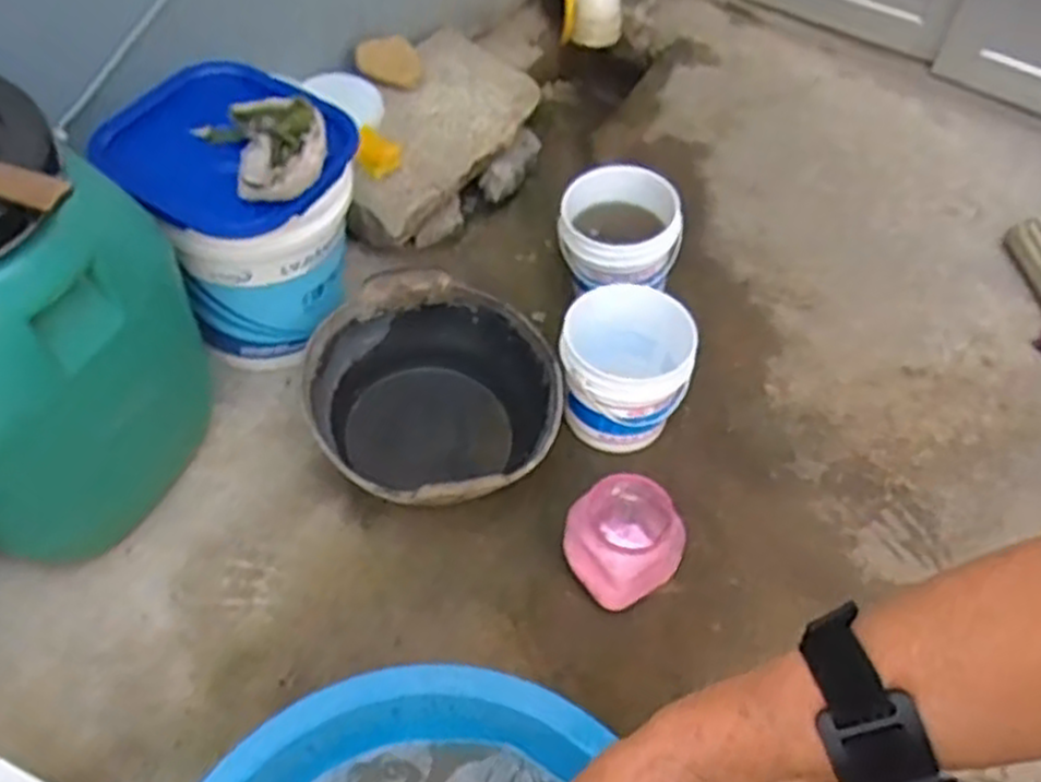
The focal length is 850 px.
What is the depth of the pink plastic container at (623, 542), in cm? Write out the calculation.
Opposite edges: (572, 572), (673, 503)
Physical size ≈ 17.2 cm
Size in pixels = √((673 − 572)² + (572 − 503)²) = 122 px
Depth = focal length × physical size / size in pixels = 850 × 17.2 / 122 = 119.8 cm
